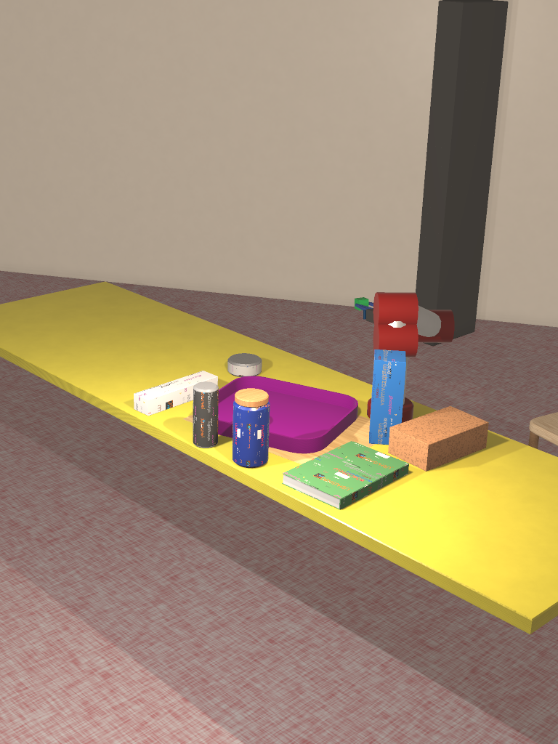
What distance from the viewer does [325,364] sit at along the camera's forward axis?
4820 mm

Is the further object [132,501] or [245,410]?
[132,501]

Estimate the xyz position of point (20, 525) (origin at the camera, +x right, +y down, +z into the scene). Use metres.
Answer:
(-0.816, 0.486, 3.414)

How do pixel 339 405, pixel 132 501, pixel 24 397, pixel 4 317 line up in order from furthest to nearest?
pixel 24 397, pixel 132 501, pixel 4 317, pixel 339 405

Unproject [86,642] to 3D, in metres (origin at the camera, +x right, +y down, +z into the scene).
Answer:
(-0.510, 0.715, 2.855)

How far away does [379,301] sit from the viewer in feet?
7.74

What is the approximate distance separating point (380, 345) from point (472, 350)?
277.1cm

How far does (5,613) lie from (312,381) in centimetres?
109.7

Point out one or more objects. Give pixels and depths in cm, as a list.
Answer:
- box (386, 394): 228.2 cm
- book (345, 474): 213.5 cm

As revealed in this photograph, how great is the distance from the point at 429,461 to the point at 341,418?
0.806 feet

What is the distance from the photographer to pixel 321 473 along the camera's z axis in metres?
2.14

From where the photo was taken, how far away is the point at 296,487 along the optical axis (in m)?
2.12

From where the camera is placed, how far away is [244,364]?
265.2 centimetres

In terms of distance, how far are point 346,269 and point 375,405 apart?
10.871ft

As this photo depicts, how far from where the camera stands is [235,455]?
7.225 feet

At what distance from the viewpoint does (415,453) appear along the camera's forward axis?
2.22m

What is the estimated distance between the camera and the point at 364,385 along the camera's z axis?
263.9cm

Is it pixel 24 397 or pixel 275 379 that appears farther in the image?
pixel 24 397
